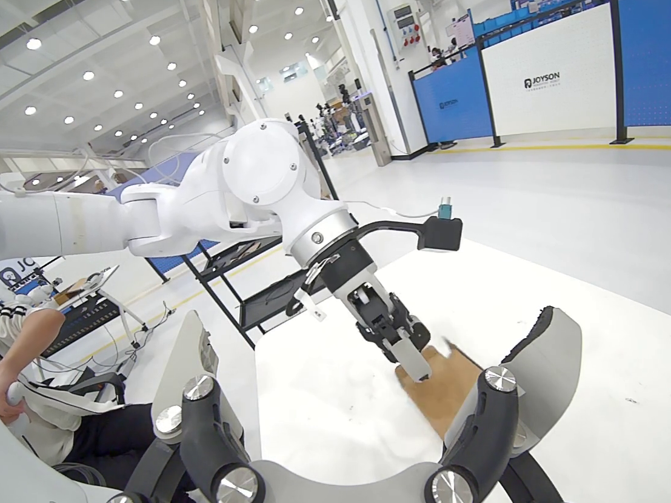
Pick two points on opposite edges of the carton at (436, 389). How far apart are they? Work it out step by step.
Physical span ~ 10.7 cm
Endpoints: (416, 405), (473, 362)
Apparent span = sqrt((473 - 416)**2 + (405 - 362)**2) = 71 px
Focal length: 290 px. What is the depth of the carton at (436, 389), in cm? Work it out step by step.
Distance from the camera = focal length * physical span / apparent span = 290 * 10.7 / 71 = 43.7 cm
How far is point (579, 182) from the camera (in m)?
2.079
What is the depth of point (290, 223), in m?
0.282
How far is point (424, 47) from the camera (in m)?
3.883
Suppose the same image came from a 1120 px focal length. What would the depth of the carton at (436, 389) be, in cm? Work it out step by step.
Distance from the camera = focal length * physical span / apparent span = 1120 * 10.7 / 71 = 168.8 cm
